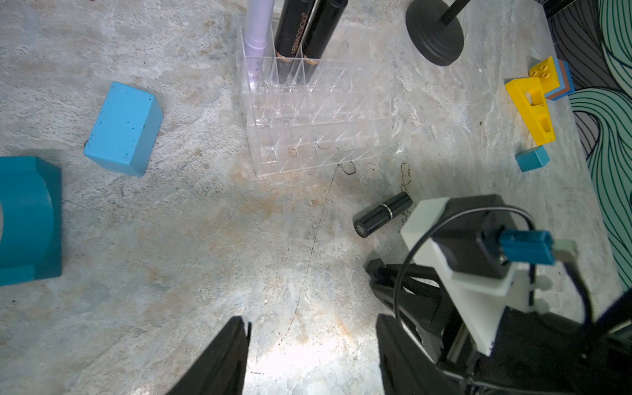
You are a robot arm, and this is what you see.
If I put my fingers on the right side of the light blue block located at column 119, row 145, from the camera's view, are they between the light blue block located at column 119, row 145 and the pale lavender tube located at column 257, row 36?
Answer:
Yes.
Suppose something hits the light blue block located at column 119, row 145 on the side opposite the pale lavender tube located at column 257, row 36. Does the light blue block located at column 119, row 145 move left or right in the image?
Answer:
Right.
